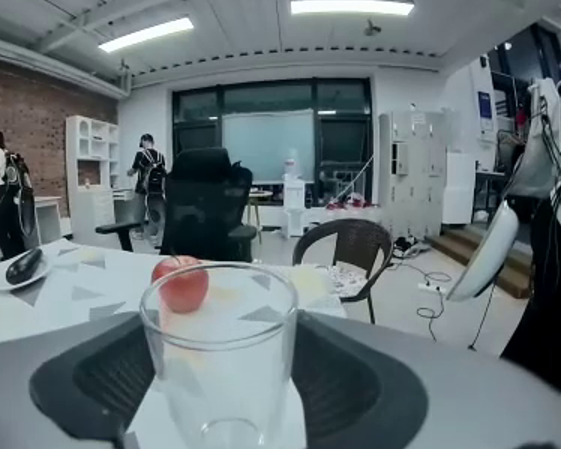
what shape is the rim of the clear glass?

it's round, looking like an oval from this angle.

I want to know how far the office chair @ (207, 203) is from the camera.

The camera is separated from the office chair @ (207, 203) by 1.14 metres.

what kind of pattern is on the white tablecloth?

scattered grey triangles

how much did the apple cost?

can't tell from the photo

